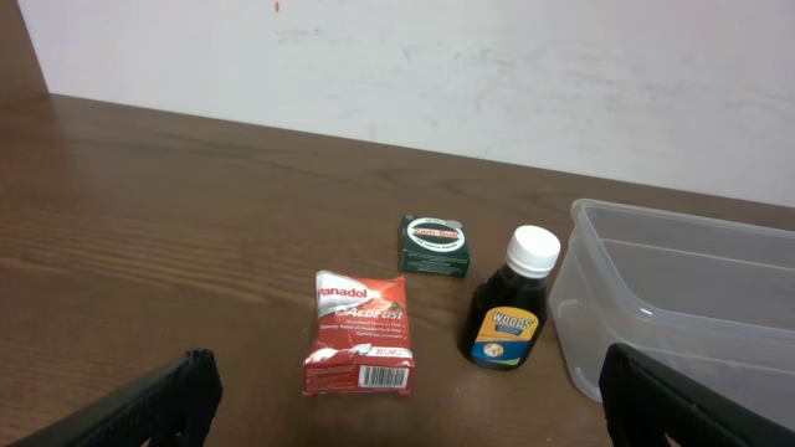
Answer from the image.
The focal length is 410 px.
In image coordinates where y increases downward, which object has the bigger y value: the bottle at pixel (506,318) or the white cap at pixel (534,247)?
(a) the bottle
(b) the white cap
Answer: a
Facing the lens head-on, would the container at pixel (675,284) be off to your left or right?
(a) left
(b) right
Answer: a
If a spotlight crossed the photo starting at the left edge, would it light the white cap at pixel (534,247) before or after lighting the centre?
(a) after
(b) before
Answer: a
